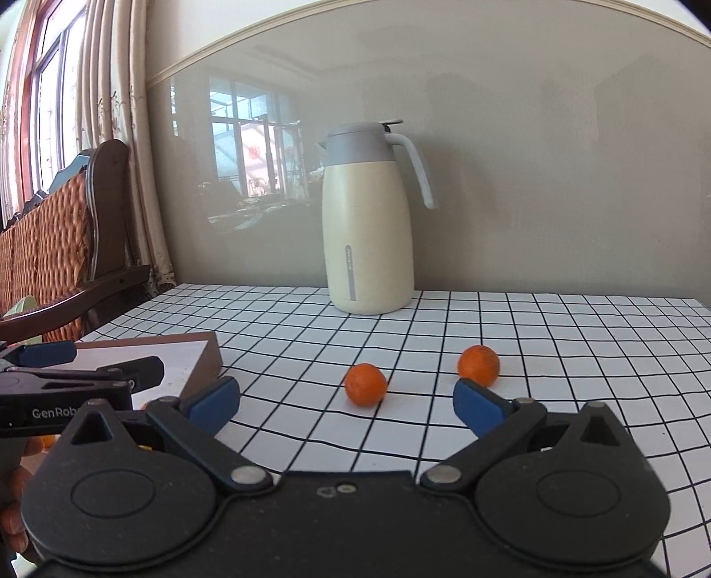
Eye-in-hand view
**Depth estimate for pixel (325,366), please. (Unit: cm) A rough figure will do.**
36 cm

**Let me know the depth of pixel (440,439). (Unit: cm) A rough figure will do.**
24 cm

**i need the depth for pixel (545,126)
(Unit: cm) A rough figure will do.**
40 cm

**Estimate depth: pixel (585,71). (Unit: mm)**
334 mm

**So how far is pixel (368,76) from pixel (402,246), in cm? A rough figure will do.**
31 cm

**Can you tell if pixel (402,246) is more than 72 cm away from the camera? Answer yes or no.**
no

